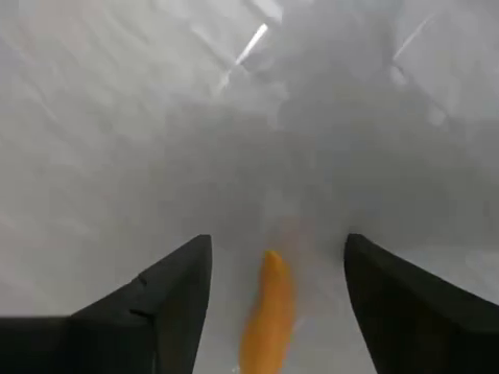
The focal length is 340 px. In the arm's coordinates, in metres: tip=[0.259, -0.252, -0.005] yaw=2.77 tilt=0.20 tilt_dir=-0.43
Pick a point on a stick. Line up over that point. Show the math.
Stick: pixel (269, 311)
Where the gripper would land: (281, 247)
Gap right in the image ≈ -0.002 m
Gap up in the image ≈ -0.021 m
Image right, in the arm's axes = (cos(yaw), sin(yaw)) = (cos(2.77), sin(2.77)) = (-0.932, 0.363)
Image up, in the arm's axes = (-sin(yaw), cos(yaw)) = (-0.363, -0.932)
Move = gap right * image right + gap up * image up = -0.002 * (-0.932, 0.363) + (-0.021) * (-0.363, -0.932) = (0.009, 0.019) m
Target = tip + move = (0.259, -0.252) + (0.009, 0.019) = (0.268, -0.233) m
Length of the move = sqrt(0.009^2 + 0.019^2) = 0.021 m
Lined up before the move (within 0.02 m)? 0.021 >= 0.02, so no
